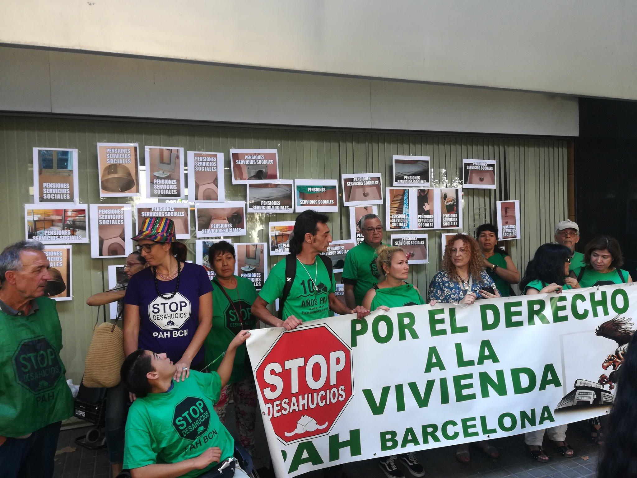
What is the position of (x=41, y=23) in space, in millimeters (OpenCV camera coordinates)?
(-2001, -1554, 3381)

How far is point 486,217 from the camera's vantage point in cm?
623

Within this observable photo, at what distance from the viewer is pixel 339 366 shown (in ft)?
10.9

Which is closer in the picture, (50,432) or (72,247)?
(50,432)

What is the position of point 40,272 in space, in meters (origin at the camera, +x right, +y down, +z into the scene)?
(-1.57, 0.19, 2.64)

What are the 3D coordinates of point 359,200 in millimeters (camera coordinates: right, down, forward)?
(489, -463, 5590)

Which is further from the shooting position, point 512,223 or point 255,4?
point 512,223

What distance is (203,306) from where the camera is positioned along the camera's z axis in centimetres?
320

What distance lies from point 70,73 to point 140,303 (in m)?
2.66

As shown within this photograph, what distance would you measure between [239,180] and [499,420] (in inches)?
134

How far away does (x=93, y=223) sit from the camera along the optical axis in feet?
15.2

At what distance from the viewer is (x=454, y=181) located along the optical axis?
6086mm

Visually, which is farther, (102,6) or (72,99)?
(72,99)

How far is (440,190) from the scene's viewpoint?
19.6 ft

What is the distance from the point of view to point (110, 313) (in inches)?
186

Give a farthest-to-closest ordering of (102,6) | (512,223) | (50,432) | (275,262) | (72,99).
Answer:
(512,223) → (275,262) → (72,99) → (102,6) → (50,432)

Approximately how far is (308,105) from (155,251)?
2.85 meters

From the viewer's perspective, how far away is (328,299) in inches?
150

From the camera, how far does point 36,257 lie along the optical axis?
104 inches

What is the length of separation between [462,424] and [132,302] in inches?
101

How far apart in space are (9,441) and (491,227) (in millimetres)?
4758

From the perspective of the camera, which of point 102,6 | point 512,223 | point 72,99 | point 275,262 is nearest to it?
point 102,6

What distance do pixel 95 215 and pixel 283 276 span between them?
2341mm
